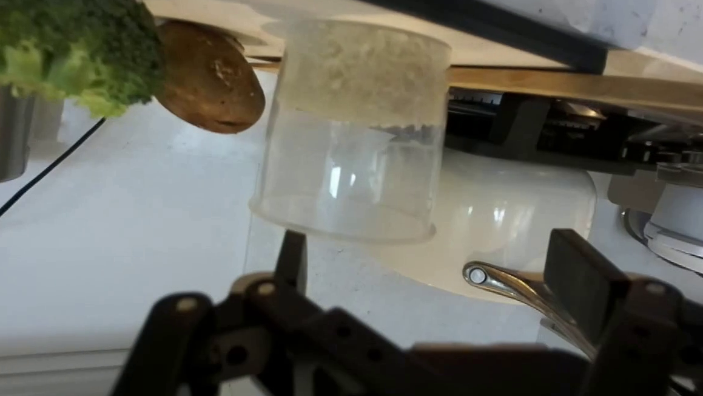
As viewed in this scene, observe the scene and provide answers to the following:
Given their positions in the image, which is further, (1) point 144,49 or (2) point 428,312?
(2) point 428,312

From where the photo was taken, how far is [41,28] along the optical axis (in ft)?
0.34

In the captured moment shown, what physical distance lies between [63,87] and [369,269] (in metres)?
0.83

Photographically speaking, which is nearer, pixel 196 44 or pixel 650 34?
pixel 650 34

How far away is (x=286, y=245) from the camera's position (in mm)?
141

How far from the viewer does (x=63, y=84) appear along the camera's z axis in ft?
0.39

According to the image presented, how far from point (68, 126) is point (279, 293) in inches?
26.72

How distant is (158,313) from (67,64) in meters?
0.07

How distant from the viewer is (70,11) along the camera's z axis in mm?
105

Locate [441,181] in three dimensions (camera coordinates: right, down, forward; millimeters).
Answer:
(70, -12, 346)

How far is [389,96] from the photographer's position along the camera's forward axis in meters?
0.13

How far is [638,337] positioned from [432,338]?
39.61 inches

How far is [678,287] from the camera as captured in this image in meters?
1.40

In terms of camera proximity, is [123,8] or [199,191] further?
[199,191]

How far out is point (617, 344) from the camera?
0.09 m

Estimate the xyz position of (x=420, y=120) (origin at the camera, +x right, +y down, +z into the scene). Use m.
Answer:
(0.021, -0.024, 0.140)

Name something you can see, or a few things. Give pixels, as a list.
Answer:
- clear cup [353,150]

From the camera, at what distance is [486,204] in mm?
335
